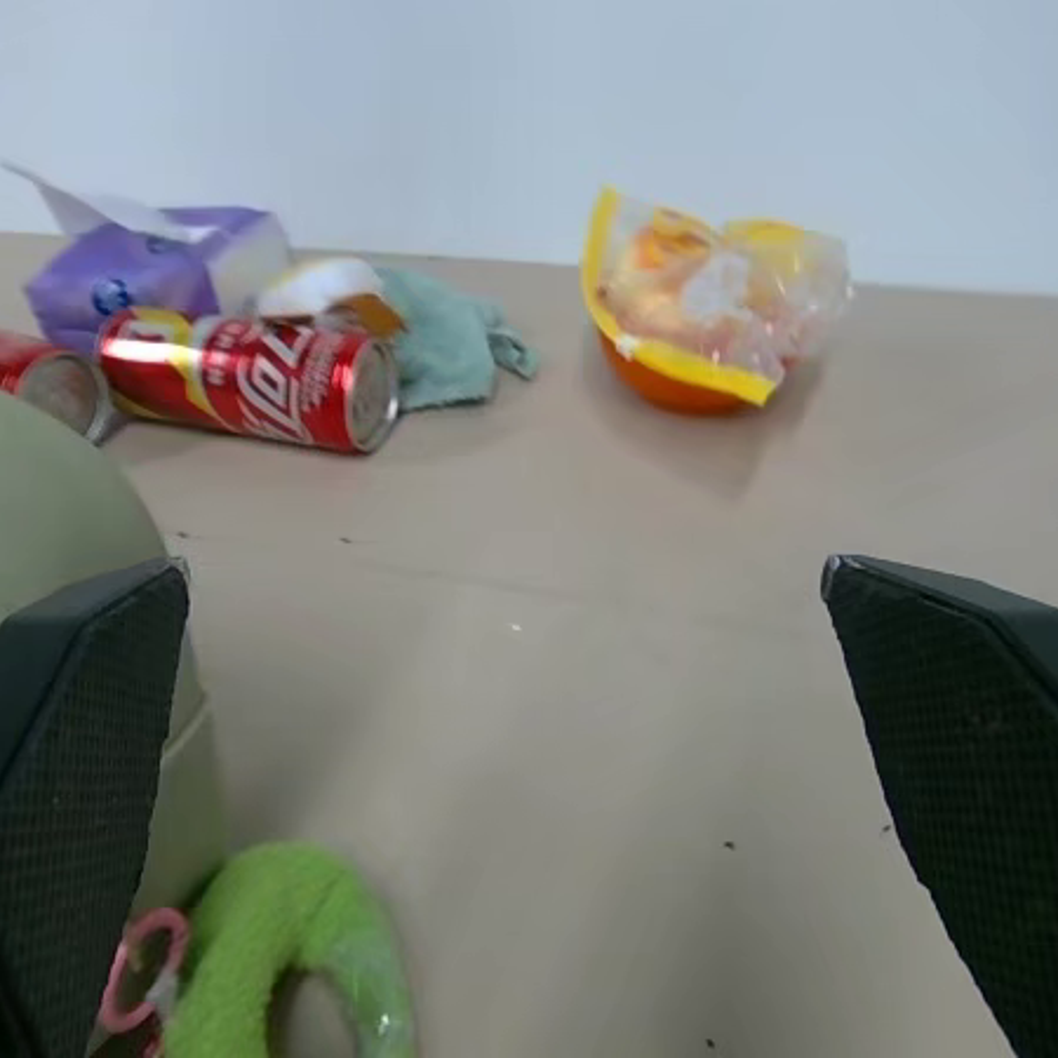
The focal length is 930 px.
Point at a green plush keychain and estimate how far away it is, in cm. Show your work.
Location: (290, 906)
Edge pixels: (186, 951), (396, 951)
Size in pixels = 396 - 186 = 210 px
Real size: about 4.8 cm
Distance from the camera = focal length * real size / size in pixels = 930 * 4.8 / 210 = 21.3 cm
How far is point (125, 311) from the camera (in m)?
0.452
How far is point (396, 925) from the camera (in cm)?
22.3
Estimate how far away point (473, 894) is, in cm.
22.9
